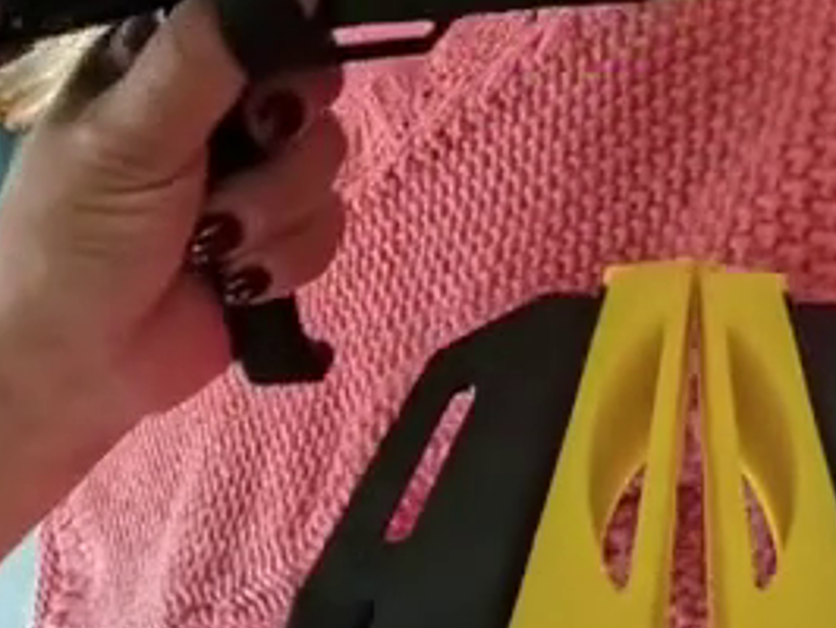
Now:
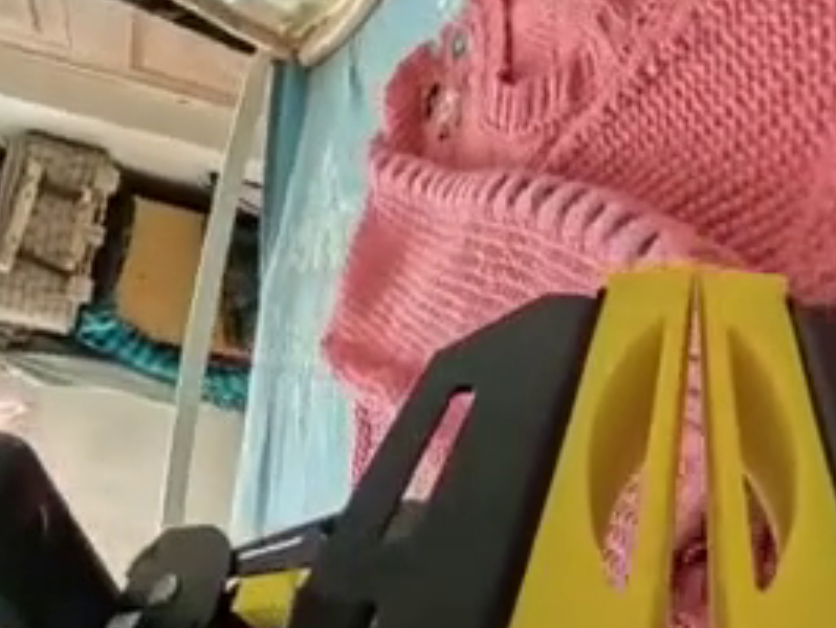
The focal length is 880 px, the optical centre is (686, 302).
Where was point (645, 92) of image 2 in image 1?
[443, 158]
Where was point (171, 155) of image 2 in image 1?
out of view
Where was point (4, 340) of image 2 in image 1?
out of view
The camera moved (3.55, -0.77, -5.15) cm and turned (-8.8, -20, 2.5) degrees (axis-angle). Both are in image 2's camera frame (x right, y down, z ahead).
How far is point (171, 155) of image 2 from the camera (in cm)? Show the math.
In image 1: out of view, so can't triangulate
Depth: about 211.8 cm
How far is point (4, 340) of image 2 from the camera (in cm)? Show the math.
In image 1: out of view, so can't triangulate
Depth: about 207.6 cm
